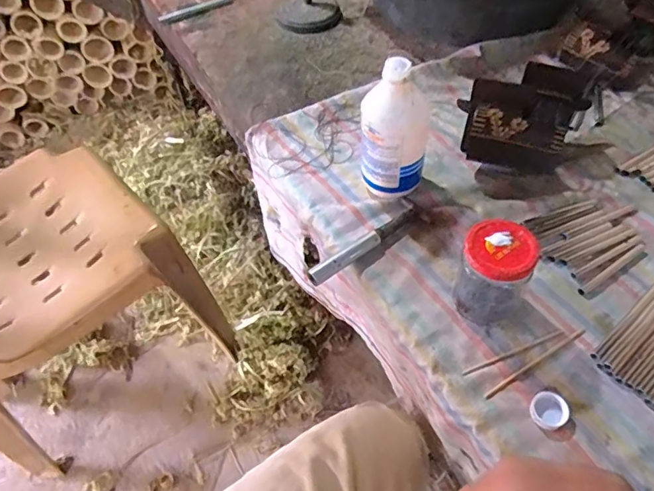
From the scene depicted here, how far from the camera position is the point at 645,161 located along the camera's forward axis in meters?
0.609

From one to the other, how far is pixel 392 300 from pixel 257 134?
1.043ft

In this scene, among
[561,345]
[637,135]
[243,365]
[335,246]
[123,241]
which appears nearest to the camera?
[561,345]

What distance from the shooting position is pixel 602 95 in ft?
2.291

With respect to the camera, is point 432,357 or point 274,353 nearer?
point 432,357

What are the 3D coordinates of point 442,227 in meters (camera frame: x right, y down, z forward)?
(0.131, -0.021, 0.577)

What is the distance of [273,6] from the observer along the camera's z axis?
920 mm

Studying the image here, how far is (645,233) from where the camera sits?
1.779 ft

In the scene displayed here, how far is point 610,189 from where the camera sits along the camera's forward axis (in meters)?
0.588

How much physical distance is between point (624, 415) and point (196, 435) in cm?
79.3

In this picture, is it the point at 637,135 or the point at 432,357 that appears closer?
the point at 432,357

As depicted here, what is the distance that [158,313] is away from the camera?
1.157m

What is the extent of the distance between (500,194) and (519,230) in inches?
6.02

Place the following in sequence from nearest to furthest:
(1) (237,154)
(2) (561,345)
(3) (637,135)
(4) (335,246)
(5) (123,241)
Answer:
(2) (561,345) → (4) (335,246) → (3) (637,135) → (5) (123,241) → (1) (237,154)

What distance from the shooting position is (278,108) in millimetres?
738

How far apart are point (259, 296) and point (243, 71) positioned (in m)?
0.459

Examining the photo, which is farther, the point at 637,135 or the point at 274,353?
the point at 274,353

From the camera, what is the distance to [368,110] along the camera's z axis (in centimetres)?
53.5

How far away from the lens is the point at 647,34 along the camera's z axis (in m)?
0.663

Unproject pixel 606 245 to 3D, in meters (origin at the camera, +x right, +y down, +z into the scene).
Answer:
(0.306, 0.000, 0.541)

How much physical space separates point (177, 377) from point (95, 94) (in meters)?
0.906

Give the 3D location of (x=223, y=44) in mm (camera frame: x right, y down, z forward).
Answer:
(-165, -324, 841)

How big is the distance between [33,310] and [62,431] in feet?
1.223
